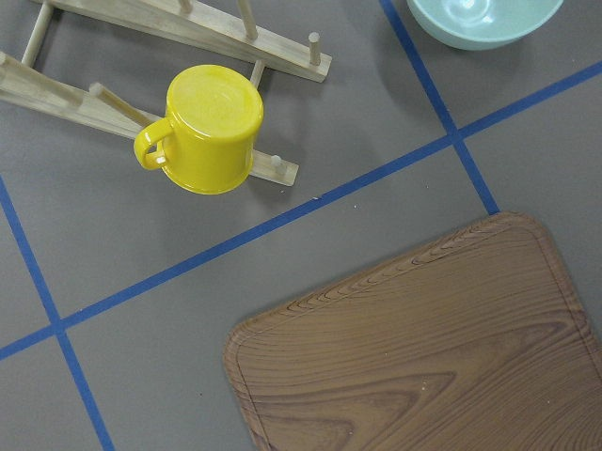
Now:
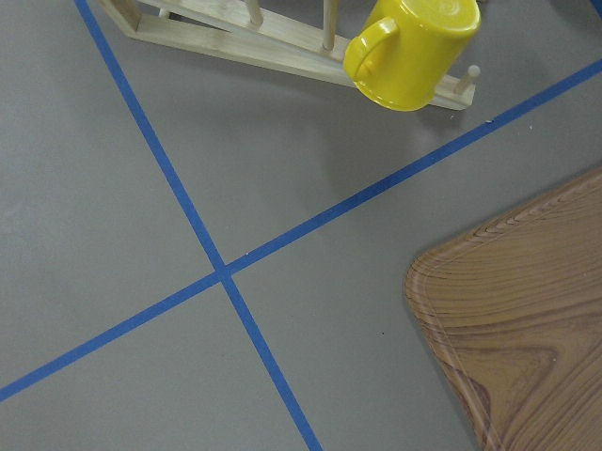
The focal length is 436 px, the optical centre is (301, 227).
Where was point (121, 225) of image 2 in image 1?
out of view
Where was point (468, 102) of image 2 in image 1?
[291, 182]
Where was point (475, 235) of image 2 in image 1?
[288, 309]
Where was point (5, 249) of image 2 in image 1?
out of view
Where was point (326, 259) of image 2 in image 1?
[154, 320]
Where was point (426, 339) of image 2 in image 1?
[238, 403]
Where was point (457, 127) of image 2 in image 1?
[286, 201]
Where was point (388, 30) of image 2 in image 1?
[164, 130]
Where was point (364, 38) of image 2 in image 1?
[148, 134]
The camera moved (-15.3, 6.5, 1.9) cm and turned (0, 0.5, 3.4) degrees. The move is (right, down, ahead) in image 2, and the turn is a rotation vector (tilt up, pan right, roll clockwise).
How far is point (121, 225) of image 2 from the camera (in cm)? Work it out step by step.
In image 1: out of view, so can't triangulate
Estimated depth ≈ 38.7 cm
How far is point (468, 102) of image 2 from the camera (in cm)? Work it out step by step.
In image 1: (291, 182)
Lens distortion: small
With the camera's turn undone = (291, 182) rotated by (0, -0.5, -3.4) degrees = (285, 183)
Shift in x = 285 − 468 = -183 px
Pixels from centre = 285 − 301 = -16 px
Depth = (focal length × move right − pixels from centre × move ahead) ÷ shift = (436 × (-15.3) − (-16) × 1.9) ÷ (-183) = (-6670.8 − (-30.4)) ÷ (-183) = -6640.4 ÷ (-183) = 36.3 cm
